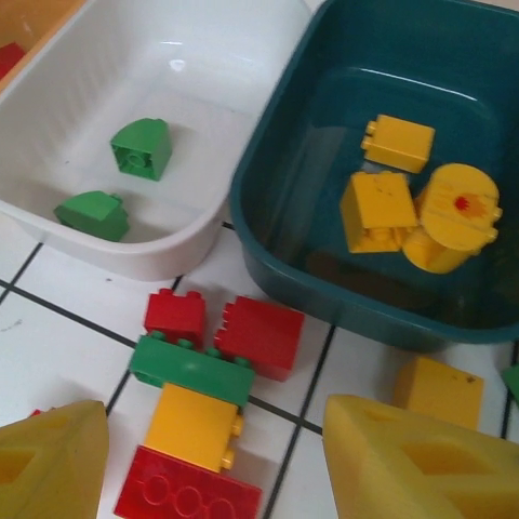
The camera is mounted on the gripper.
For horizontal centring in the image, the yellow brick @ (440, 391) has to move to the left.
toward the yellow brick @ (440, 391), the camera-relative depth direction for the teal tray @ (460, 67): closer
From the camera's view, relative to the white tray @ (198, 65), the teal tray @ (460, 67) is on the right.
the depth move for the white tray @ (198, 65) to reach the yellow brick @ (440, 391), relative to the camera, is closer
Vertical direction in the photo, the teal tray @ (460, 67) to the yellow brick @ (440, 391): down.
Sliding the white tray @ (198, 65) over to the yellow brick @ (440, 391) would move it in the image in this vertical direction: down.
